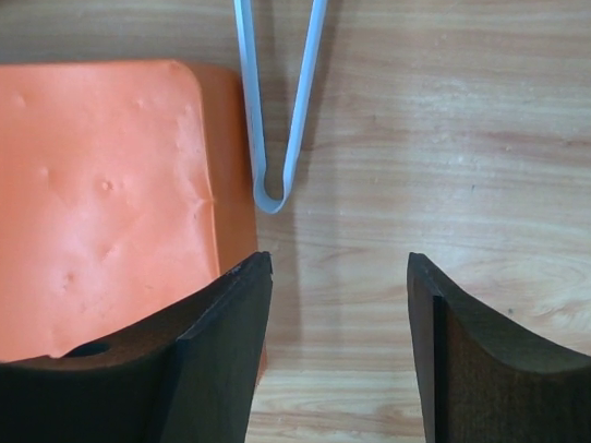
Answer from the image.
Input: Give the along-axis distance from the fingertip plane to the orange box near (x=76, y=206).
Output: 0.055 meters along the approach axis.
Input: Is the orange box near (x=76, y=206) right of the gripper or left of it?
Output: Looks like left.
